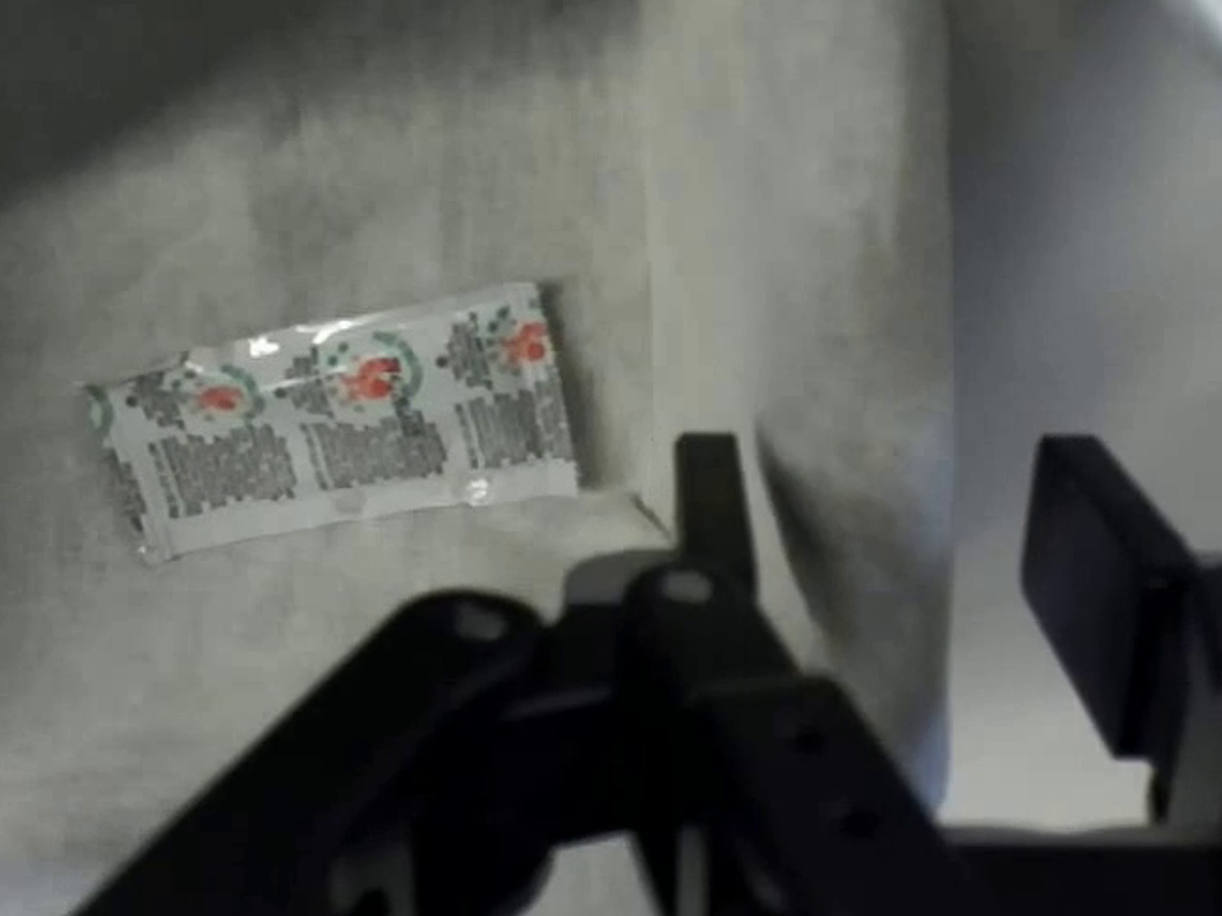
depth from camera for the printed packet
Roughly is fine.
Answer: ~9 inches
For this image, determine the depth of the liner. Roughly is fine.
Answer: ~5 inches
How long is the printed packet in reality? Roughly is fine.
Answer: ~3 inches
